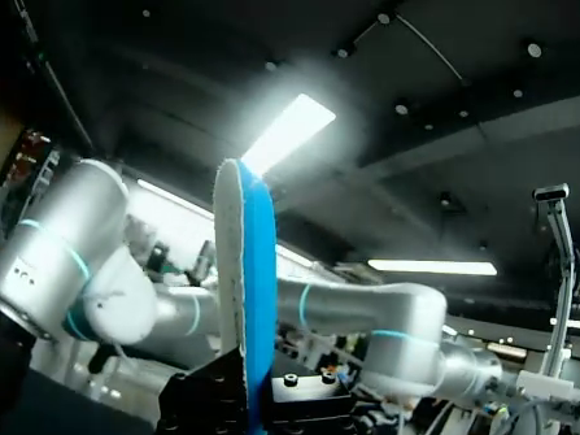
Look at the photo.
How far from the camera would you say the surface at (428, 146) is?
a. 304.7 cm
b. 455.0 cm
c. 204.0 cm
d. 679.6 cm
c. 204.0 cm
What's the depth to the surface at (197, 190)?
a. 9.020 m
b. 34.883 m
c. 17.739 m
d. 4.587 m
d. 4.587 m
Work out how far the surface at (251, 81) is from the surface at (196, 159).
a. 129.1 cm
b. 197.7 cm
b. 197.7 cm
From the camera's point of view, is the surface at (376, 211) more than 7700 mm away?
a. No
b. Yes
a. No
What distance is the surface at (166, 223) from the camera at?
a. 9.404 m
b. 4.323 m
b. 4.323 m
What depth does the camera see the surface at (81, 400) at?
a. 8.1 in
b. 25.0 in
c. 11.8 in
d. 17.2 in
d. 17.2 in
